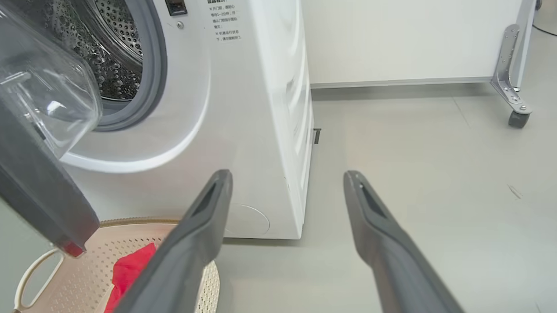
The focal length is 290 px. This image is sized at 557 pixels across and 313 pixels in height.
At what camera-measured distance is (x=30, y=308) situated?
0.41 metres

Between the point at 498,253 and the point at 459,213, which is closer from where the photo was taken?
the point at 498,253

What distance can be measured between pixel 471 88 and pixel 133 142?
1.02 meters

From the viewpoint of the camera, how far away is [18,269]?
2.098ft

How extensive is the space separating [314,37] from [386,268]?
878 mm

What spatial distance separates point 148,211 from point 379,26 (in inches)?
29.96

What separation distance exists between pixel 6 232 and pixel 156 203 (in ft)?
1.86

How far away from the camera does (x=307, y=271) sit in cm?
53.1

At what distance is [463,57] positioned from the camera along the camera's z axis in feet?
2.68

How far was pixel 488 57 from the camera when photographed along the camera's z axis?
80.4 cm

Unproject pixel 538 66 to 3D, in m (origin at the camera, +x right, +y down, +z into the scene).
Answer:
(0.917, -0.317, 0.982)

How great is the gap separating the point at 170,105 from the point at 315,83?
64.2cm

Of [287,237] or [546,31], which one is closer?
[287,237]

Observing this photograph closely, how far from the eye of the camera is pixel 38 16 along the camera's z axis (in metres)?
0.55

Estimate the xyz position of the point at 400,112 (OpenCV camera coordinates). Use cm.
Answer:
(37.8, -13.6, 89.1)

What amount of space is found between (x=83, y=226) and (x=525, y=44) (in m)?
1.08

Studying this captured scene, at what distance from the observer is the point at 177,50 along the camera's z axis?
35.1cm

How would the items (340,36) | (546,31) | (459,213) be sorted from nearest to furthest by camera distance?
(459,213)
(340,36)
(546,31)

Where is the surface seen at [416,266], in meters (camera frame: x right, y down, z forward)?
(0.033, 0.026, 0.068)

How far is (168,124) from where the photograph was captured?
432 mm

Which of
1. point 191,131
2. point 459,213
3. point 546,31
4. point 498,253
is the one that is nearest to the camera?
point 191,131

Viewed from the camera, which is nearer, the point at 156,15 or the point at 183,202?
the point at 156,15

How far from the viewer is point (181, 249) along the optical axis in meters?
0.07
